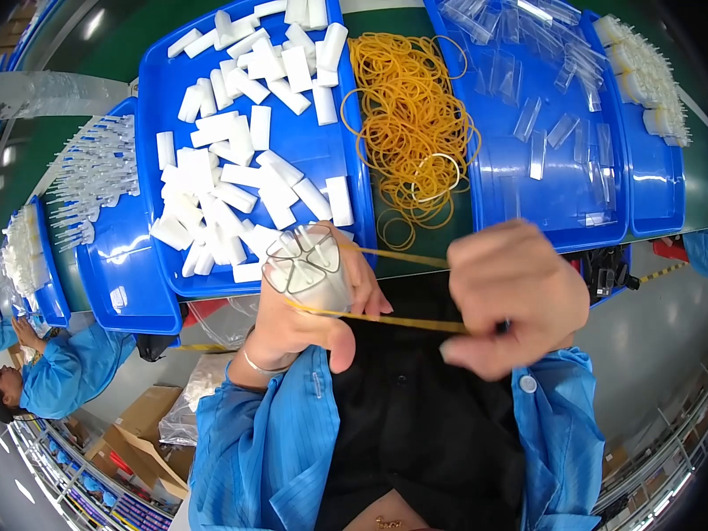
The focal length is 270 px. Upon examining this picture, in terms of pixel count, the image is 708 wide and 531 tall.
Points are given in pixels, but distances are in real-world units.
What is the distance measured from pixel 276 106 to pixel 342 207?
0.124m

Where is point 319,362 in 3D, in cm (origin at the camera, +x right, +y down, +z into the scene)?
(-2.8, 8.1, 21.6)

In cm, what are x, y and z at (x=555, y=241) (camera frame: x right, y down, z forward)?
(22.4, -2.8, 23.9)

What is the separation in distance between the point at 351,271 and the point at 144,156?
0.275 metres

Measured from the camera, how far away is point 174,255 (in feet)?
0.884

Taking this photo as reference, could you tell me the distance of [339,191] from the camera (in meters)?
0.237

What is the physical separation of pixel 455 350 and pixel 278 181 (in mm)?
201

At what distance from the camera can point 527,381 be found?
203 mm

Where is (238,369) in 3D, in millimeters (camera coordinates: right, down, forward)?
(-139, 126, 291)

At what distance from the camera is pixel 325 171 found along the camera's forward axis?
24.7 centimetres

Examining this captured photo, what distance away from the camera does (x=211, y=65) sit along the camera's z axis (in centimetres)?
21.1

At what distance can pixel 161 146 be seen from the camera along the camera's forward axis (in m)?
0.227

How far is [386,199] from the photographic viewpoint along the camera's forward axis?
258 millimetres

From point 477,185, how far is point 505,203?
48 millimetres

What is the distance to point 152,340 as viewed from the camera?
63.3 centimetres

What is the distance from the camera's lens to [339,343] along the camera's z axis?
13.4 cm
